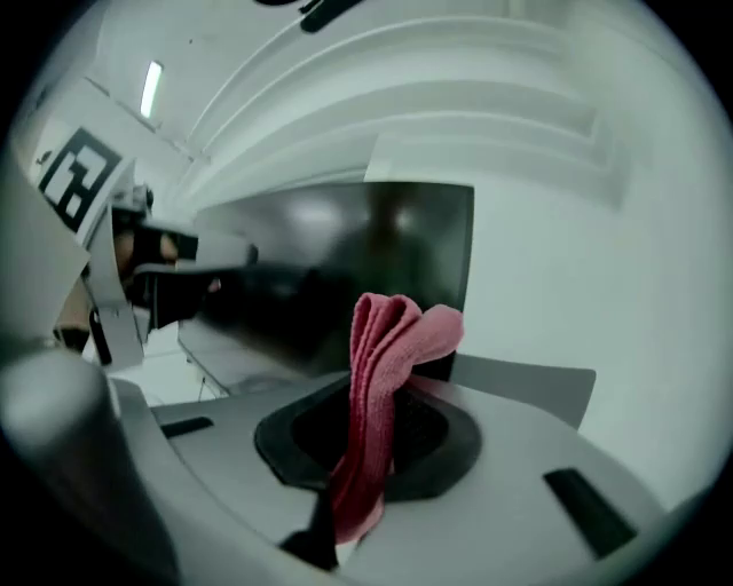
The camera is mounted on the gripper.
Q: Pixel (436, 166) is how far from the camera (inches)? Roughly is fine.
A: The depth is 20 inches.
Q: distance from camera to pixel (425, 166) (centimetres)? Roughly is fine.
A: It's about 53 centimetres away.
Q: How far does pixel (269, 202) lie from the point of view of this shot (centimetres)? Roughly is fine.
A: Depth: 23 centimetres.
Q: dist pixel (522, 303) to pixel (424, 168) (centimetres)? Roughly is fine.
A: I get 54 centimetres.
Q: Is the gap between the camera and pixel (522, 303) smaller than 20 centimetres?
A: No.
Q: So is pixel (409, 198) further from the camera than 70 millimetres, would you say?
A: Yes.
